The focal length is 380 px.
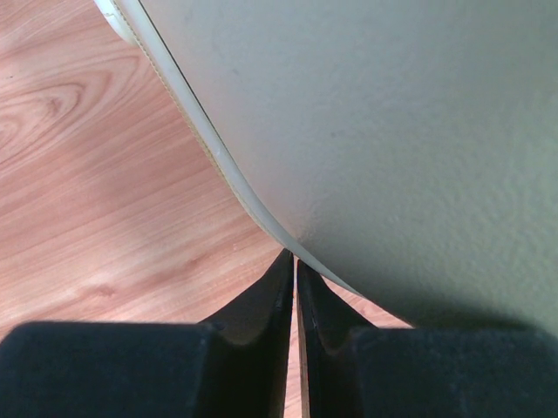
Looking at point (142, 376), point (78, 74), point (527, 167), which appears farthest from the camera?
point (78, 74)

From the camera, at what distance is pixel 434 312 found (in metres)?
0.079

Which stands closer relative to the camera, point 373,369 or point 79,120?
point 373,369

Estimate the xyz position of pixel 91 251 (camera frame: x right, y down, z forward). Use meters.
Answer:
(-0.114, 0.026, 0.233)

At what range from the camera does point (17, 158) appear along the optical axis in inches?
8.92

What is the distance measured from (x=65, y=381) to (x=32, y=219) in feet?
0.777

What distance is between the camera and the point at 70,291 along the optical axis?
23.4cm

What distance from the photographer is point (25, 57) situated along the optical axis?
0.223 metres

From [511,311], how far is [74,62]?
9.85 inches

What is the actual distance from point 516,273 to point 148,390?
6.8 cm

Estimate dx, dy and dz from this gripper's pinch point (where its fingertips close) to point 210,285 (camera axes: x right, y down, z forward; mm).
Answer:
(-49, 28, 91)

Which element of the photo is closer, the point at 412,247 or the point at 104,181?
the point at 412,247

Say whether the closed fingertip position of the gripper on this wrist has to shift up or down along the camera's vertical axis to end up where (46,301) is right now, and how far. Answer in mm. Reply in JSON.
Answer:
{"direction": "down", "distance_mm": 37}

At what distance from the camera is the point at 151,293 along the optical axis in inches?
9.34

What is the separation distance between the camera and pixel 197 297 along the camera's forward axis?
23.9 centimetres

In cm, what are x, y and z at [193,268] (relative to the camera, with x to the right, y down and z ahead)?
(-5.4, 3.8, 23.8)

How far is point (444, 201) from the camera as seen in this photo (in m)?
0.074

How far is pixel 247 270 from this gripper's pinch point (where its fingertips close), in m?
0.097

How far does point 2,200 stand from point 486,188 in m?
0.257

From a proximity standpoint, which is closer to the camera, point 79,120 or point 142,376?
point 142,376

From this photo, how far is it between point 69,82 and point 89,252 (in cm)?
10.2

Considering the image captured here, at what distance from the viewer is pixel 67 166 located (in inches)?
9.01

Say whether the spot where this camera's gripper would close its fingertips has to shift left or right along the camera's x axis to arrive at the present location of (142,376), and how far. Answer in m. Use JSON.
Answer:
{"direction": "left", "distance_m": 0.017}

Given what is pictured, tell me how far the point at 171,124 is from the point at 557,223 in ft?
0.688

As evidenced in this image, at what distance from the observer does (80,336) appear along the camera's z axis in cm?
3.4

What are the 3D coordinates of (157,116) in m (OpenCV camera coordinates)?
(-0.073, -0.056, 0.231)

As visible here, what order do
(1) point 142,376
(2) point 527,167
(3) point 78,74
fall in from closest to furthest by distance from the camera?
(1) point 142,376 < (2) point 527,167 < (3) point 78,74
